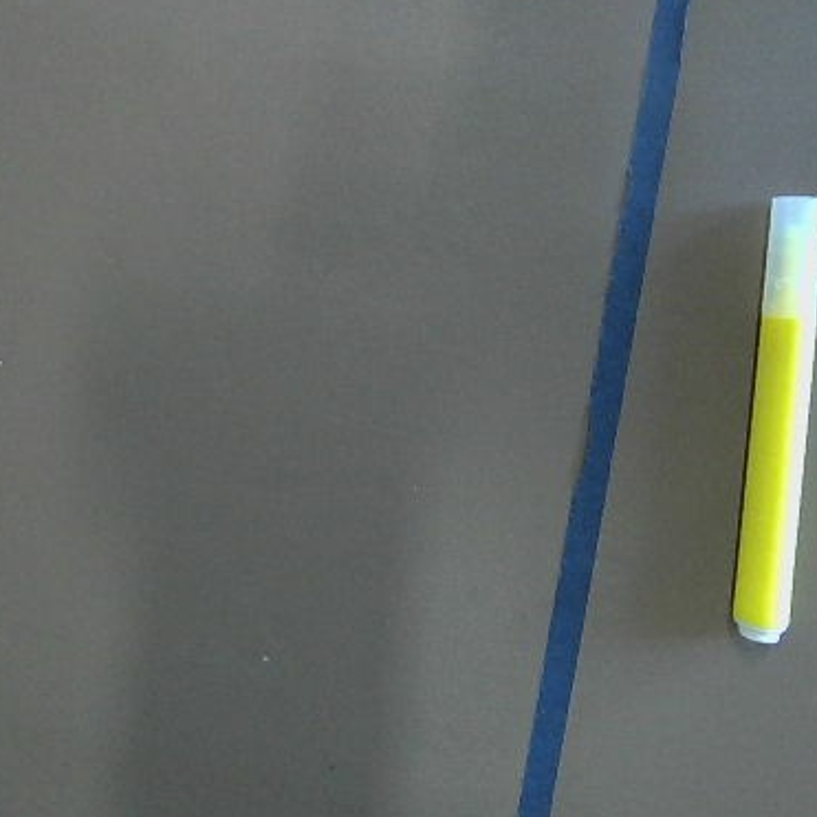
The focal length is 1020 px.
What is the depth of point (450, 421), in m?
0.32
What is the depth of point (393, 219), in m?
0.32
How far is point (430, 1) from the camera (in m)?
0.32
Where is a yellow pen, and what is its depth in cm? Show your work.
Position in the image: (796, 216)
Endpoints: (758, 642), (800, 197)
Apparent size = √((800 - 758)² + (642 - 197)²) = 447 px
Physical size ≈ 13.3 cm
Depth = focal length × physical size / apparent size = 1020 × 13.3 / 447 = 30.3 cm
